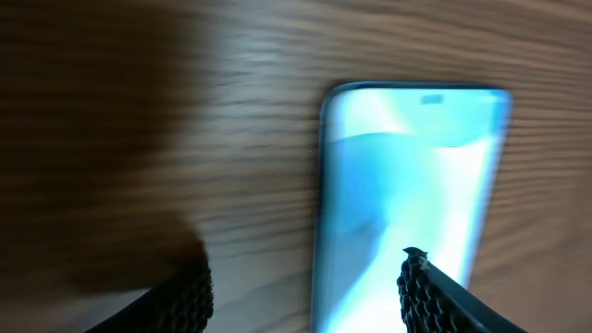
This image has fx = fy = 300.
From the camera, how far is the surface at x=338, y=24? 0.090 m
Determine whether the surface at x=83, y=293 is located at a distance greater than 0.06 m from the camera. yes
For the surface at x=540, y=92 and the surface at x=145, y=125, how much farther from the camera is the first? 0.054 m
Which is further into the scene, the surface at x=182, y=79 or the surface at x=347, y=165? the surface at x=347, y=165
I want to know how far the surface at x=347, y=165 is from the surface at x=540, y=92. 0.102 m
